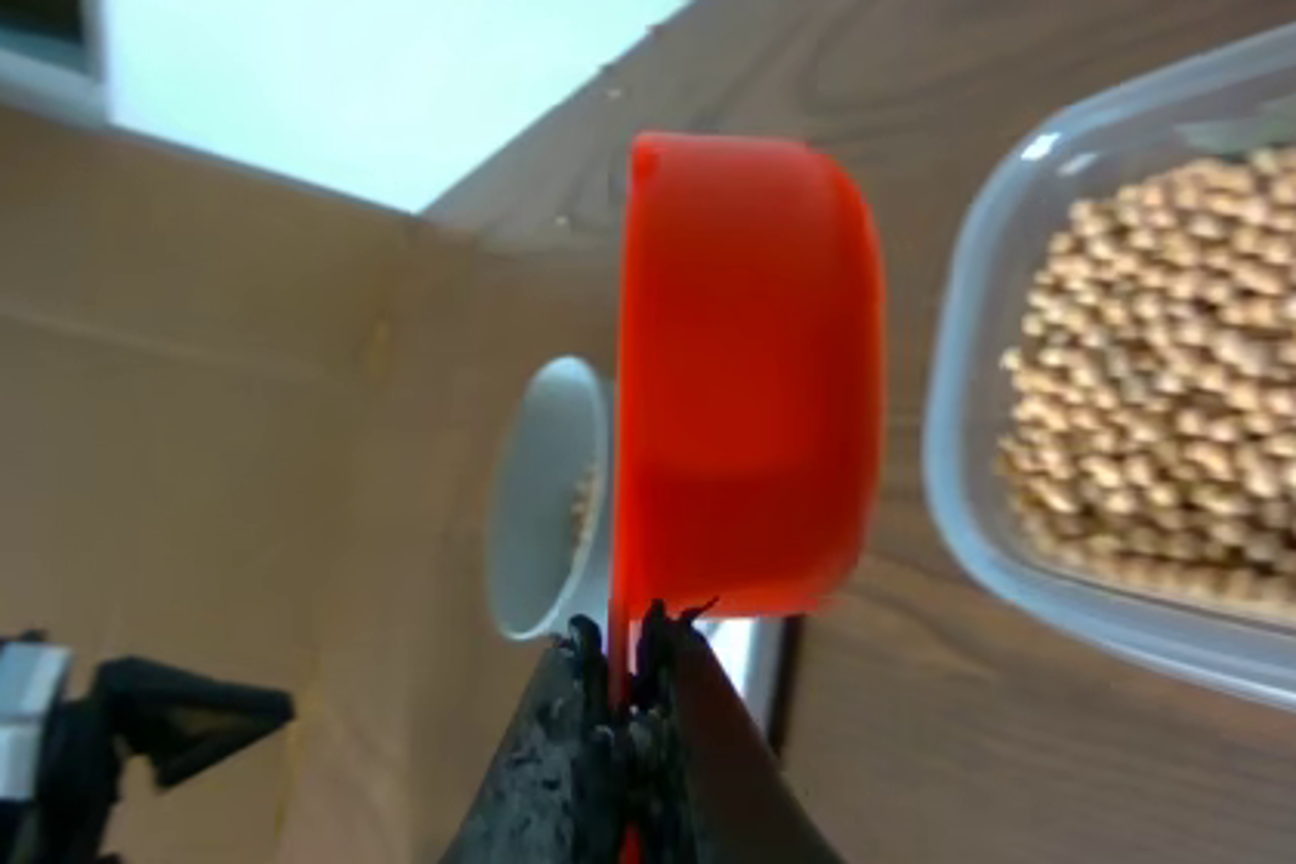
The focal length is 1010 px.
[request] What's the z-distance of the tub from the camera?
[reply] 19.3cm
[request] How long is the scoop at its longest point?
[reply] 5.3cm
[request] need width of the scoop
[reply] 2.7cm
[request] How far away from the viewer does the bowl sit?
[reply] 47.9cm
